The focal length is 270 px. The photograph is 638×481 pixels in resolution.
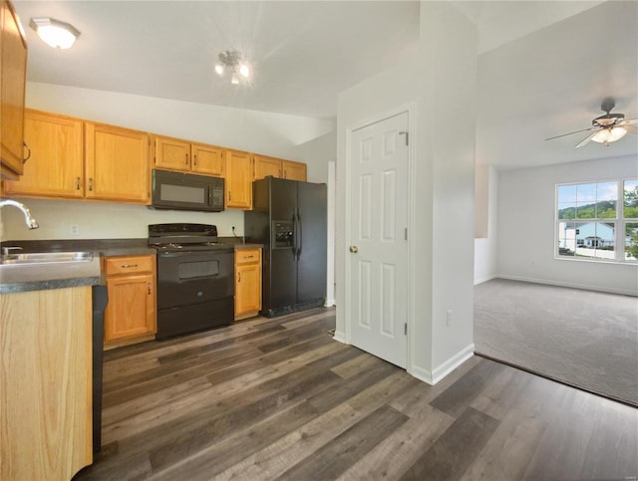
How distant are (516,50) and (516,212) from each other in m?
5.12

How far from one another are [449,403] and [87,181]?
3.61m

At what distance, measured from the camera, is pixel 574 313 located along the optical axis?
12.6 feet

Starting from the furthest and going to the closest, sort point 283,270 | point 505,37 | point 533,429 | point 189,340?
point 283,270, point 189,340, point 505,37, point 533,429

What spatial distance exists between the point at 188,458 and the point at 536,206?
7.62 meters

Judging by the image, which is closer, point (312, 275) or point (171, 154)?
point (171, 154)

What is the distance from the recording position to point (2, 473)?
104cm

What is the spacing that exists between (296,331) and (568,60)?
146 inches

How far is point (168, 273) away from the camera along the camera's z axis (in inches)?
111

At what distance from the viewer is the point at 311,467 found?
4.38 feet

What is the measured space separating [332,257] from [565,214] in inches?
217

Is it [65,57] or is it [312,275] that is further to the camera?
[312,275]

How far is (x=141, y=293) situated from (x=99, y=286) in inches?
62.5

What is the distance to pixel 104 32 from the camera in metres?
2.16

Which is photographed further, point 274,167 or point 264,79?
point 274,167

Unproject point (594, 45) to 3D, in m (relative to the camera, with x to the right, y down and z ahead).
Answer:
(2.31, -1.64, 2.29)

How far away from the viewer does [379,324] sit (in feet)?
8.12

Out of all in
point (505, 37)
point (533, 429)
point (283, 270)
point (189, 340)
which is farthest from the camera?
point (283, 270)

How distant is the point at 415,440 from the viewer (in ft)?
4.92

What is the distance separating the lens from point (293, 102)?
368 centimetres

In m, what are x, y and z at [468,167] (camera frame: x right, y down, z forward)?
(1.30, -0.63, 2.38)

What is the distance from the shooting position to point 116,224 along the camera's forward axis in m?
3.04

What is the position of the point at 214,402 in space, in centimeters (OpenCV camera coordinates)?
(-70, 109, 182)
